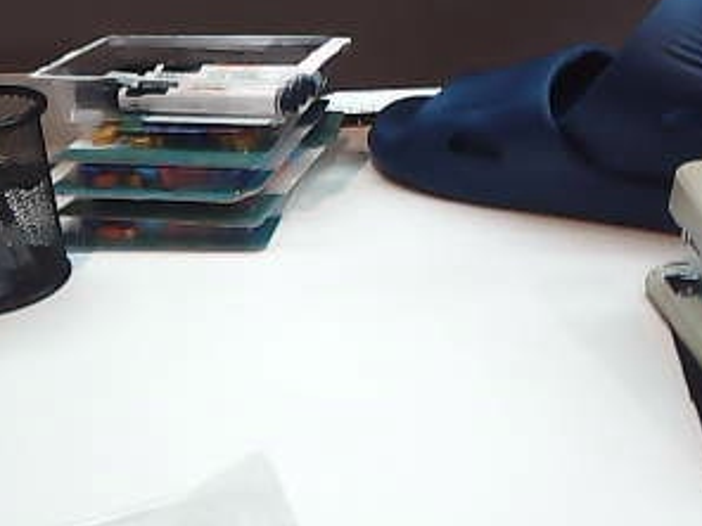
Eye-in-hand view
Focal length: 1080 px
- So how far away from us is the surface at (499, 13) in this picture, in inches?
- The camera is 29.3 inches from the surface at (499, 13).
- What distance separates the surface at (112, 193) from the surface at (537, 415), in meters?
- Looks like 0.297 meters.
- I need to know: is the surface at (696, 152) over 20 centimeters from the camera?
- Yes.
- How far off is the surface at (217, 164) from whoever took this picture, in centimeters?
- 60.7 centimeters, roughly.
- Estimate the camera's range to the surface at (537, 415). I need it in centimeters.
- Close to 43.2 centimeters.
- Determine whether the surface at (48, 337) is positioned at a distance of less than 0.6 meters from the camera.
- Yes.
